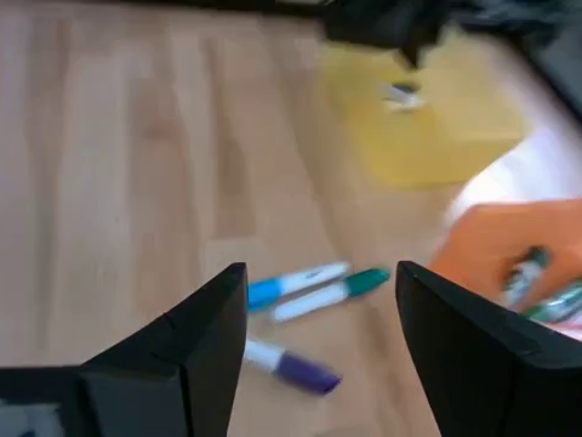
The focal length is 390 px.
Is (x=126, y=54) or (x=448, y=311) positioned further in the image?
(x=126, y=54)

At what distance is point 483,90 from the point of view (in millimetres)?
353

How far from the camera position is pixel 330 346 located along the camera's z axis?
9.61 inches

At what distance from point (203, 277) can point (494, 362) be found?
0.206 meters

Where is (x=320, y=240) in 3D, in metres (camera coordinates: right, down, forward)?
(0.021, 0.016, 0.286)

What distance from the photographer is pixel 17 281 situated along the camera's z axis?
223mm

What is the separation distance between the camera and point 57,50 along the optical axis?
1.095ft

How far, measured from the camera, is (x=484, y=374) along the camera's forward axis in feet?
0.225

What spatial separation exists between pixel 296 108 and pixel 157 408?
0.338 m

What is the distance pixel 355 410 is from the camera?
22.6 centimetres

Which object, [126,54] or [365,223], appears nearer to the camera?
[365,223]

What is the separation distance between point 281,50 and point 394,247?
242 millimetres

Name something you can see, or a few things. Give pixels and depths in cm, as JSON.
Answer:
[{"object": "green-capped marker", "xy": [334, 293], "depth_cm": 25.5}, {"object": "blue-capped marker", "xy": [295, 283], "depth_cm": 25.2}, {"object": "purple-capped marker", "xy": [289, 365], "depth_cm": 22.2}]

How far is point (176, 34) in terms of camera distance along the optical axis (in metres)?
0.384

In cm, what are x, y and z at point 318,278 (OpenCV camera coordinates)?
(1.8, 3.9, 25.9)

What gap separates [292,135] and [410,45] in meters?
0.117

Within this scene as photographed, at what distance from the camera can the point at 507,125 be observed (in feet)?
1.083

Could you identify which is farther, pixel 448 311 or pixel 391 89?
pixel 391 89
